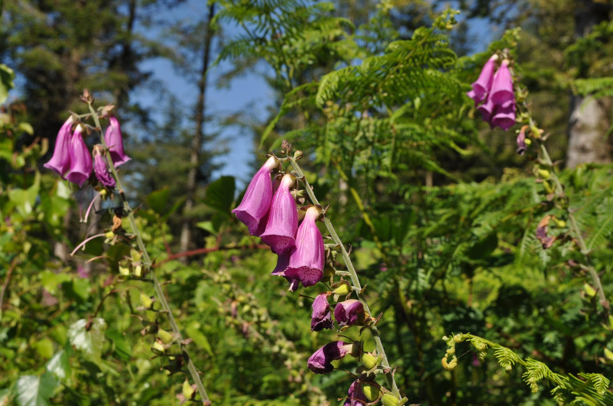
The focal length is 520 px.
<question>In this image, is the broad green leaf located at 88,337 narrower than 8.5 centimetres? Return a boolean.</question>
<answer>true</answer>
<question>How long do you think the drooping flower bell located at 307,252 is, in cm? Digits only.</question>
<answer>4.9</answer>
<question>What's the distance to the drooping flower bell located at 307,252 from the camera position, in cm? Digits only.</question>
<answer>31.4</answer>
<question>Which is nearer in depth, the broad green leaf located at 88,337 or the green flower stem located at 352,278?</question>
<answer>green flower stem</answer>
